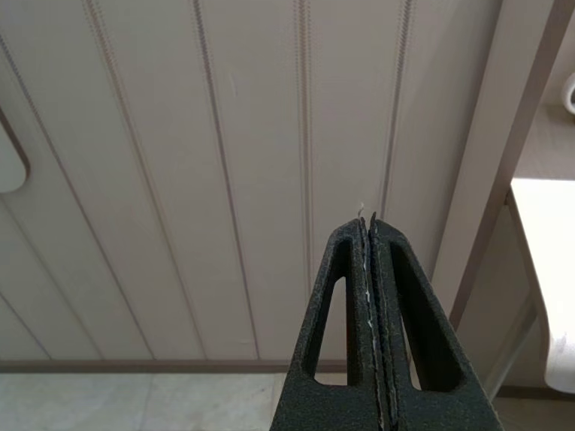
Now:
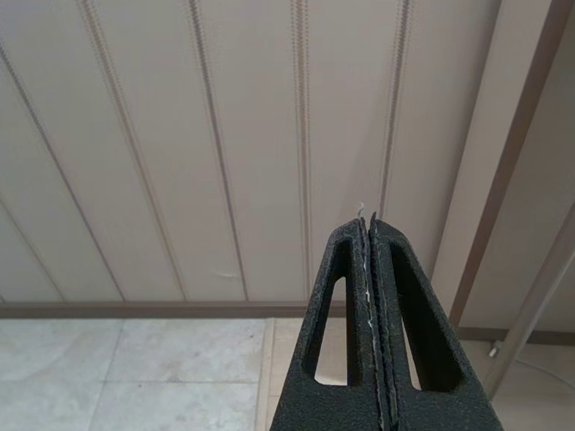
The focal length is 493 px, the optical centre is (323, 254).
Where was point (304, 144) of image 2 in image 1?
[308, 251]
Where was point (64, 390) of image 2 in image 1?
out of view
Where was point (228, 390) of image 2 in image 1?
out of view
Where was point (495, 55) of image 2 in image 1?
[455, 207]
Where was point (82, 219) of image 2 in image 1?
[124, 301]
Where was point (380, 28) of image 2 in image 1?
[368, 177]
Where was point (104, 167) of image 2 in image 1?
[145, 266]
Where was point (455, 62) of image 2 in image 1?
[427, 199]
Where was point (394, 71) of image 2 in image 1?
[380, 204]
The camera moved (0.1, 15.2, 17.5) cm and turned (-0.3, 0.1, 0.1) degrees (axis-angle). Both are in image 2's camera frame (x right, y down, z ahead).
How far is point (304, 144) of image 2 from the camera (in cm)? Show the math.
In image 1: (308, 251)
Lens distortion: small
With the camera's turn undone = (308, 251) rotated by (0.3, -0.1, -0.1) degrees = (307, 248)
Shift in y = 248 - 144 = 104 px
Pixels from centre = 248 - 254 = -6 px
Depth = (focal length * move down - pixels from centre * move ahead) / shift = (493 * 15.2 - (-6) * 17.5) / 104 = (7493.6 - (-105)) / 104 = 7598.6 / 104 = 73.1 cm
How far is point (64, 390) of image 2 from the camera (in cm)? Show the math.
In image 1: out of view, so can't triangulate
Depth by eye ≈ 91.8 cm
